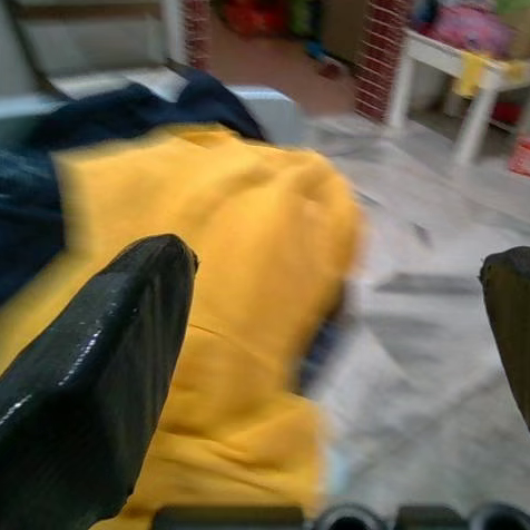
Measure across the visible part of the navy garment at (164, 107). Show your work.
Real span ≈ 18.9 cm
Endpoints: (48, 114), (242, 104)
Span in pixels = √((242 − 48)² + (114 − 104)²) = 194 px
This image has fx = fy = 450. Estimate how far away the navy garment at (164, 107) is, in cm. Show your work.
Depth = focal length × real span / span in pixels = 450 × 18.9 / 194 = 43.8 cm
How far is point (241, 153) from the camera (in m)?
0.306
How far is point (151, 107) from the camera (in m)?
0.446
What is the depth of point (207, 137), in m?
0.359
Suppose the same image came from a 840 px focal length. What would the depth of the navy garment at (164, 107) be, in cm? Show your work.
Depth = focal length × real span / span in pixels = 840 × 18.9 / 194 = 81.8 cm
